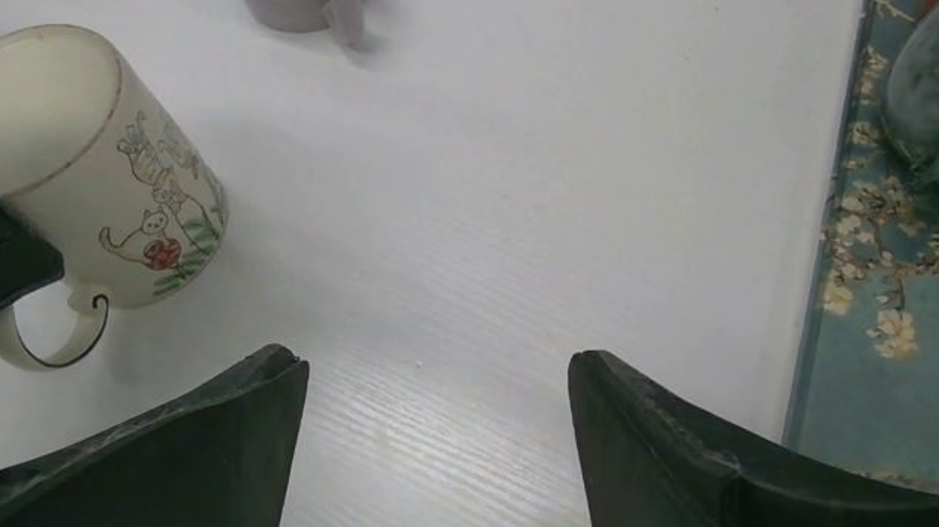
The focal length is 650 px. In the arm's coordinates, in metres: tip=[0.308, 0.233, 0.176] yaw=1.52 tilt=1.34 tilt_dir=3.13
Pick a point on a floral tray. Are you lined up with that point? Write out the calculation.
Floral tray: pixel (938, 400)
Spot straight below the gripper: (486, 484)
Error right in the image ≈ 0.203 m
Error up in the image ≈ 0.032 m
Image right, in the arm's axes = (cos(yaw), sin(yaw)) = (cos(1.52), sin(1.52)) = (0.051, 0.999)
Image up, in the arm's axes = (-sin(yaw), cos(yaw)) = (-0.999, 0.051)
Move = error right × image right + error up × image up = 0.203 × (0.051, 0.999) + 0.032 × (-0.999, 0.051) = (-0.022, 0.204) m
Target = tip + move = (0.308, 0.233) + (-0.022, 0.204) = (0.286, 0.437) m
Distance to move = √((-0.022)² + 0.204²) = 0.205 m
Lined up (within 0.02 m)? 0.205 ≥ 0.02, so no
